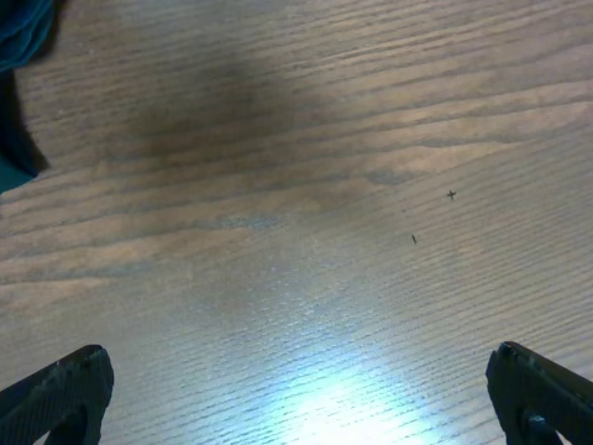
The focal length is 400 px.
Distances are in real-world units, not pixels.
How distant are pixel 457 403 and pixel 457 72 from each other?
0.701 feet

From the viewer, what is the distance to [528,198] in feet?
0.856

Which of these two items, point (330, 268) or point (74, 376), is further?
point (330, 268)

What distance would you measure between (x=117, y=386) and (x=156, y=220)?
9.7 centimetres

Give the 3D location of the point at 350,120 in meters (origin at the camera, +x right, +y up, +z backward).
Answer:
(0.035, 0.065, -0.258)

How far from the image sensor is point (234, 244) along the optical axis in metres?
0.243

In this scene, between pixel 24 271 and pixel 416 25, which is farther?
pixel 416 25

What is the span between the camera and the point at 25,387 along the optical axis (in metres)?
0.070

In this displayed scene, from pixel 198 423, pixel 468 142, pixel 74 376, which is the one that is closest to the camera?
pixel 74 376

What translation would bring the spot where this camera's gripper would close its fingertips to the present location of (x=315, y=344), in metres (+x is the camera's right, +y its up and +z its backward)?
(0.011, -0.039, -0.144)

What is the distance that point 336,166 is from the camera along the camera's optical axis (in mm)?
253

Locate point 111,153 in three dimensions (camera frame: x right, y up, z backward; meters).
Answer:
(-0.112, 0.041, -0.243)

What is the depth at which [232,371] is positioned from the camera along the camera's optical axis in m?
0.234

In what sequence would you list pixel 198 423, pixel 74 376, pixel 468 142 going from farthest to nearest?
pixel 468 142, pixel 198 423, pixel 74 376

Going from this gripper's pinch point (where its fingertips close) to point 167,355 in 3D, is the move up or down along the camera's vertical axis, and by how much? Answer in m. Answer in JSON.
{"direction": "down", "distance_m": 0.043}

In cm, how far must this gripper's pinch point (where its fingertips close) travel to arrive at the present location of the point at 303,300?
14.7

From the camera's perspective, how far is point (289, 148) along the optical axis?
9.94 inches

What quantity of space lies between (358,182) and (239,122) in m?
0.084

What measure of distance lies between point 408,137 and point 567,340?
0.165 m

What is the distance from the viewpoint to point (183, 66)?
253 millimetres

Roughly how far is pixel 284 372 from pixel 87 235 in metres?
0.142

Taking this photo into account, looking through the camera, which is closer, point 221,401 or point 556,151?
point 221,401

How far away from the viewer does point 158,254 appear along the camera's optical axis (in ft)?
0.783

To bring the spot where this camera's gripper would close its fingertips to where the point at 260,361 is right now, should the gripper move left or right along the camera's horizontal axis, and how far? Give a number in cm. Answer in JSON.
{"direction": "left", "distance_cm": 2.2}

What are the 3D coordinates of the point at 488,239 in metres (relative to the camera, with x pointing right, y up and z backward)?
(0.124, -0.011, -0.256)

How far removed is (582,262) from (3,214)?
36.1 cm

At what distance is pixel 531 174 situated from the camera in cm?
26.3
